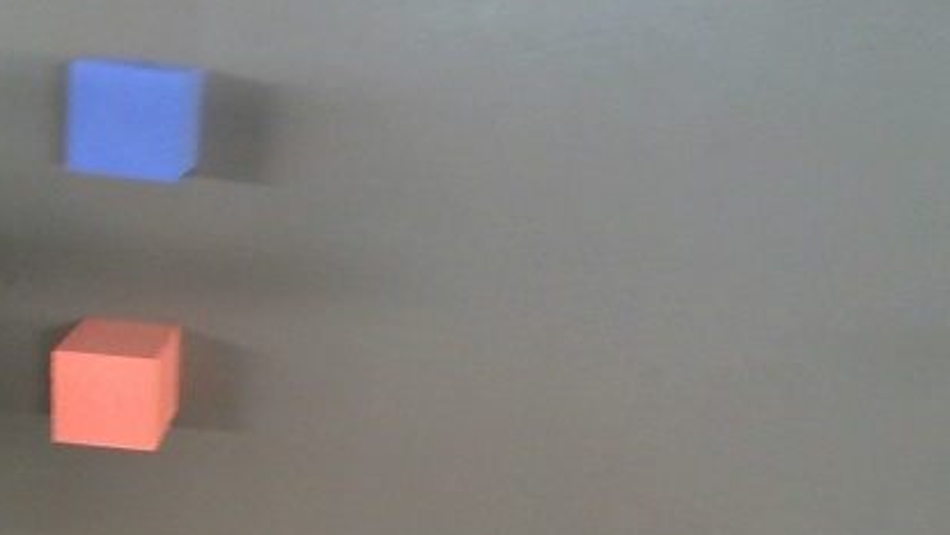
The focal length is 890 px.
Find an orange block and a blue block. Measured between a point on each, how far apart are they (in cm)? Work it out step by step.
Orange block: pixel (115, 368), depth ≈ 52.5 cm
Blue block: pixel (136, 115), depth ≈ 48.1 cm
Offset across the image ≈ 14.3 cm
Depth offset = 52.5 - 48.1 = 4.4 cm
Total distance = √(offset across the image² + depth offset²) = √(14.3² + 4.4²) = 15.0 cm
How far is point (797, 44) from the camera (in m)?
0.518
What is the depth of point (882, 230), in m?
0.549
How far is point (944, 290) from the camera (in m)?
0.559
